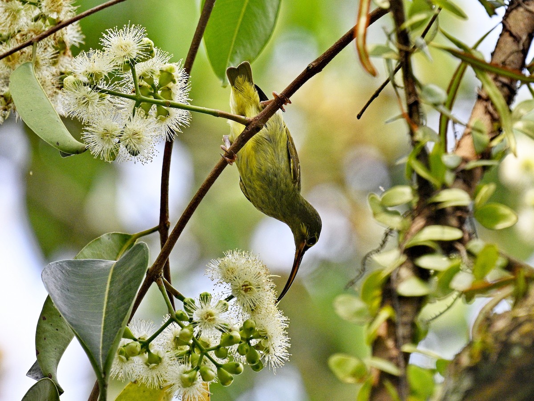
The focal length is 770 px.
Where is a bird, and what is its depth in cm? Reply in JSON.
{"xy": [269, 166], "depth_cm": 48.2}
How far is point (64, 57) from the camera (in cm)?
31.9
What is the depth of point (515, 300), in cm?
18.7
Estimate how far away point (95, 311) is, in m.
0.242
